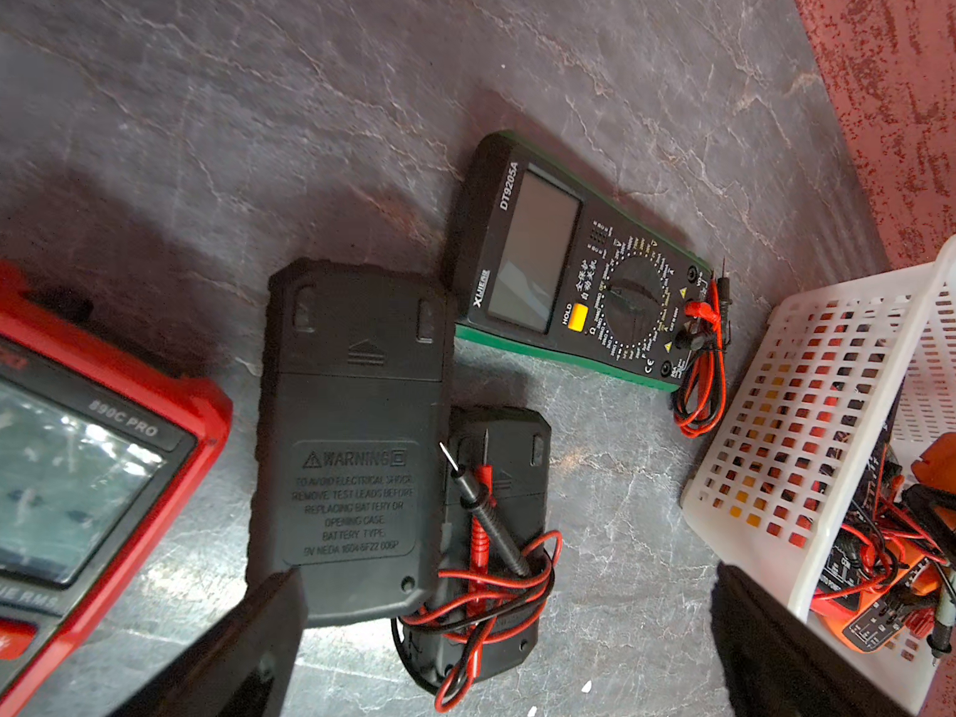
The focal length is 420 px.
Measured from the fingertips, the green multimeter is 15.0 centimeters away.
